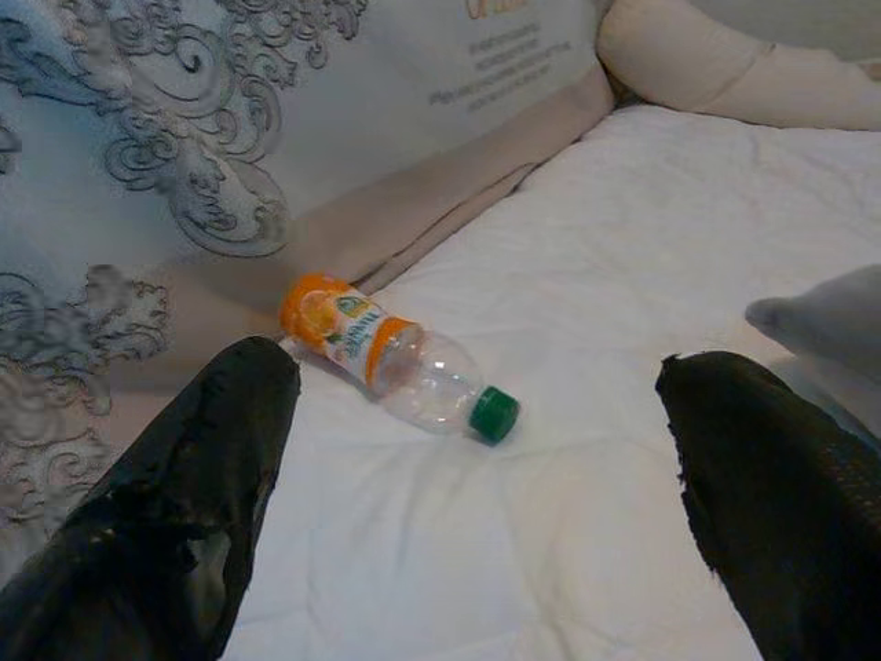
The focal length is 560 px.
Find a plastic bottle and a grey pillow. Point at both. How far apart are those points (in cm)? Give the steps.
Plastic bottle: pixel (420, 375), depth ≈ 36.2 cm
Grey pillow: pixel (830, 324), depth ≈ 31.5 cm
Offset across the image ≈ 23.6 cm
Depth offset = 36.2 - 31.5 = 4.7 cm
Total distance = √(offset across the image² + depth offset²) = √(23.6² + 4.7²) = 24.1 cm
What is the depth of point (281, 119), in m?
0.419
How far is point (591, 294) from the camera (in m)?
0.489
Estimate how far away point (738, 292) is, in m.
0.493
